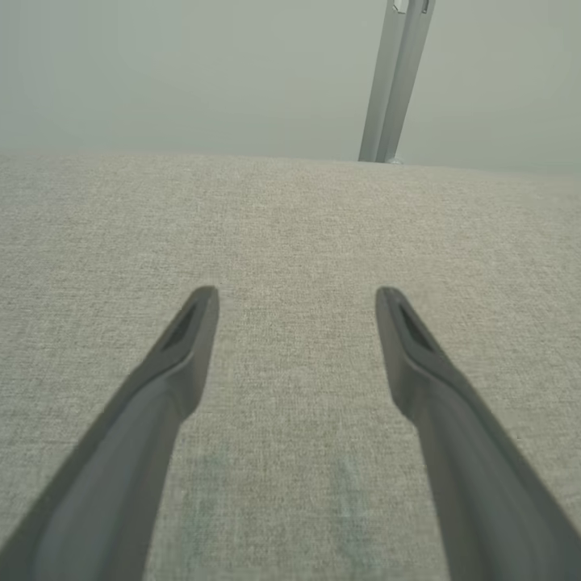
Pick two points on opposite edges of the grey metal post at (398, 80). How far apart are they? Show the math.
Physical size ≈ 6.7 cm
Opposite edges: (373, 76), (413, 83)
Size in pixels = √((413 − 373)² + (83 − 76)²) = 41 px
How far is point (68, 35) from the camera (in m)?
0.541
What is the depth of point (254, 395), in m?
0.164
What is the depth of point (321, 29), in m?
0.564
